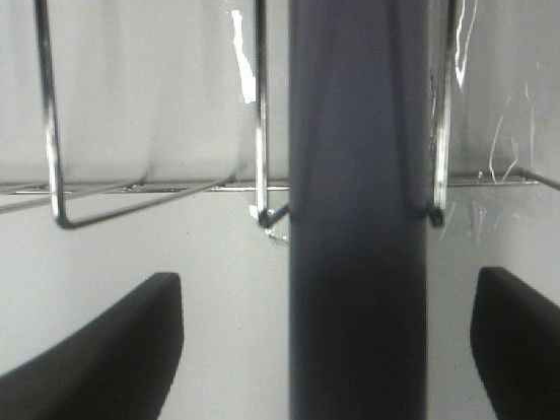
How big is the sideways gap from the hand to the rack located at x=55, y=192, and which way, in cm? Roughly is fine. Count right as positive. -11
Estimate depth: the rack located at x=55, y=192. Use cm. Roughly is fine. 21
